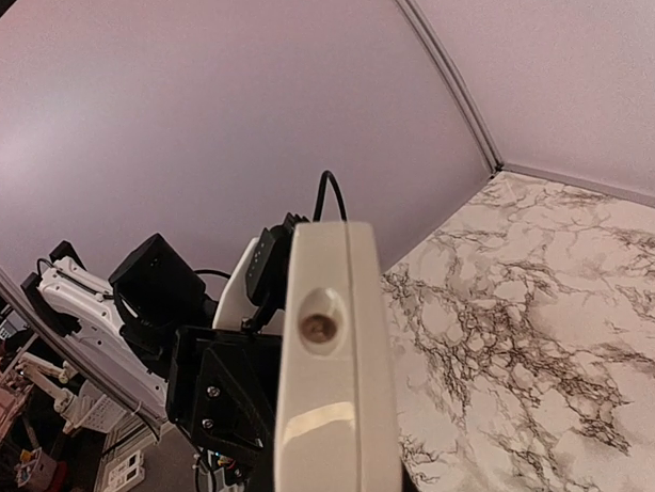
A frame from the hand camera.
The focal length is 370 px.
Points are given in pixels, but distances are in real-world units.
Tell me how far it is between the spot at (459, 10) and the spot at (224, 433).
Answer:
Roughly 72.5 centimeters in a straight line.
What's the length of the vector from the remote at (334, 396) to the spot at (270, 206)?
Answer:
That's roughly 66.0 centimeters.
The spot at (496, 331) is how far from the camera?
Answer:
Depth: 45.5 centimeters.
